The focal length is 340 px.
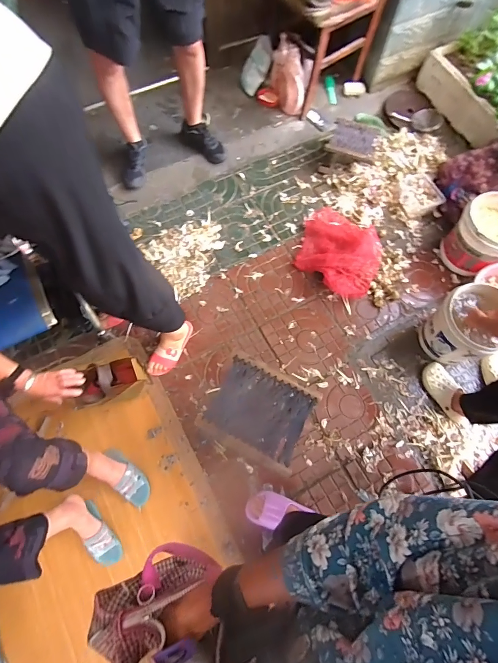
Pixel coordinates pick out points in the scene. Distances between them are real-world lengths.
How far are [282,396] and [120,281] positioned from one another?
1.835ft

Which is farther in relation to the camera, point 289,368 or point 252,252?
point 252,252

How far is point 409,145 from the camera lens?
1489mm

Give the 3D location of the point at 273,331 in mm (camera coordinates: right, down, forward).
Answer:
(96, 1, 1338)

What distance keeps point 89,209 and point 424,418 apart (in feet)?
4.081

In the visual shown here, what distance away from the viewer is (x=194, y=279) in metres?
1.405

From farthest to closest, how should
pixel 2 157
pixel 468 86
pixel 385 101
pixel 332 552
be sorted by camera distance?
pixel 385 101 → pixel 468 86 → pixel 2 157 → pixel 332 552

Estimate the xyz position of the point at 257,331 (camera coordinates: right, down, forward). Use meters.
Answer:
(0.035, 0.003, 1.346)

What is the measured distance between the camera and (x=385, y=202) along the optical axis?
1.474m

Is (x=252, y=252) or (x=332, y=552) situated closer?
(x=332, y=552)

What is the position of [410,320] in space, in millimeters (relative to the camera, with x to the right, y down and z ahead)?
(651, -42, 1357)

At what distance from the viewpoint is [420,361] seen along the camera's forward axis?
1.312 meters

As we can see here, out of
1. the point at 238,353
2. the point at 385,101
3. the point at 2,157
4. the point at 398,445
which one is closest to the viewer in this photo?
the point at 2,157

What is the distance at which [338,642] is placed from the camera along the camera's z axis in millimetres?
310

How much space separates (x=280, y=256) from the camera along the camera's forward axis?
1.446 metres

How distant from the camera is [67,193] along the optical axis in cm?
62.1

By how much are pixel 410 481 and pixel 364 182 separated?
120.8 cm

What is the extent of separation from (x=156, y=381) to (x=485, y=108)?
173.2 centimetres

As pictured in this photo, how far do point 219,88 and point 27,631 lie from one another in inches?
85.18

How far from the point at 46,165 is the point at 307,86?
135.4cm

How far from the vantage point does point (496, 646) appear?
0.172 m

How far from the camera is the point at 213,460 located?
3.832ft

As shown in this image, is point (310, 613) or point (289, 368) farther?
point (289, 368)
